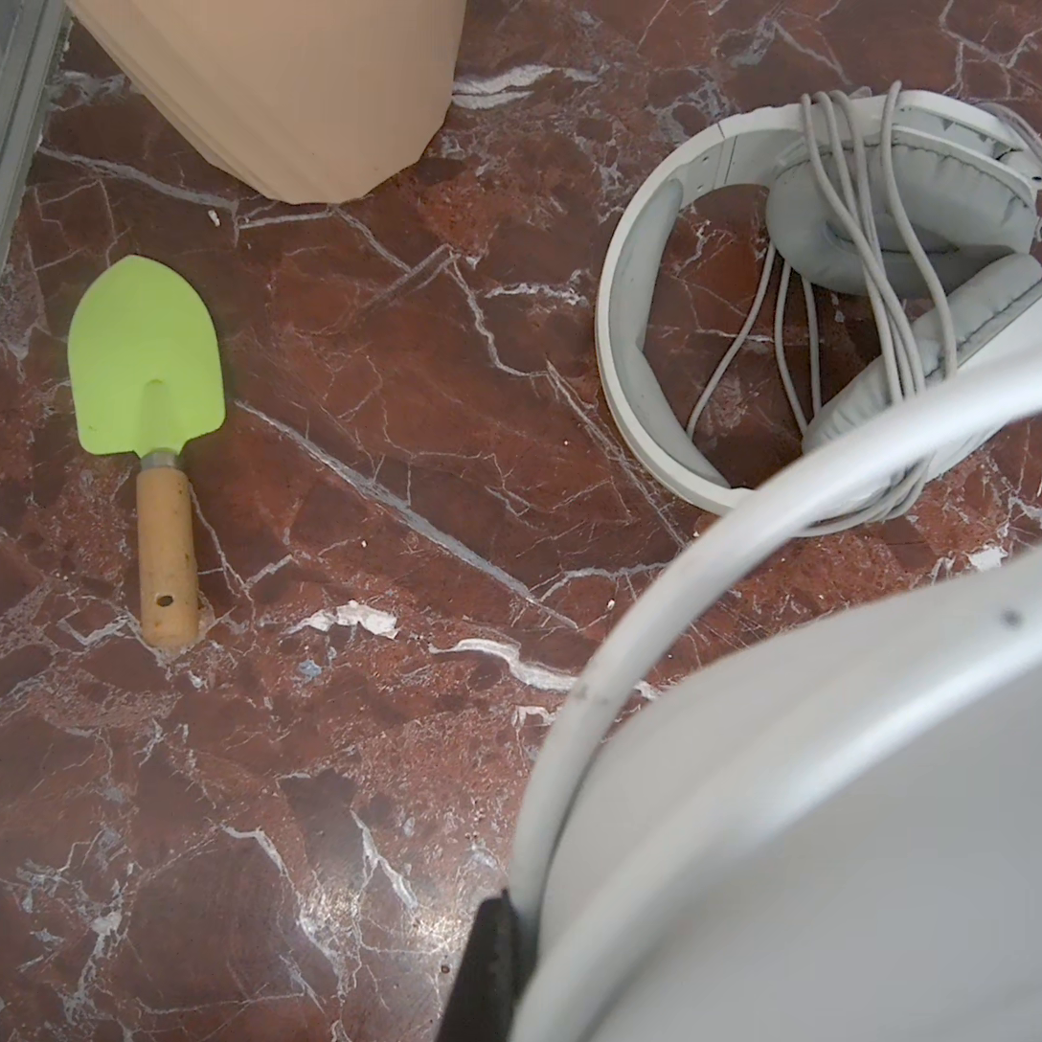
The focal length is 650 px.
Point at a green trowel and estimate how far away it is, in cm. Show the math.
Location: (140, 341)
Edge pixels: (129, 257), (185, 646)
Apparent size = sqrt((185 - 129)^2 + (646 - 257)^2) = 393 px
Actual size: about 19.5 cm
Depth = focal length * actual size / apparent size = 650 * 19.5 / 393 = 32.3 cm
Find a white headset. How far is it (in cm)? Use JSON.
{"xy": [899, 177], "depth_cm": 26.6}
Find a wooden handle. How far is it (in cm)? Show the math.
Location: (166, 509)
Edge pixels: (162, 462), (172, 651)
Apparent size = sqrt((172 - 162)^2 + (651 - 462)^2) = 189 px
Actual size: about 8.7 cm
Depth = focal length * actual size / apparent size = 650 * 8.7 / 189 = 29.9 cm
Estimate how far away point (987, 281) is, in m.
0.26
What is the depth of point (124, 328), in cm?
32.9
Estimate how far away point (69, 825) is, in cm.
31.8
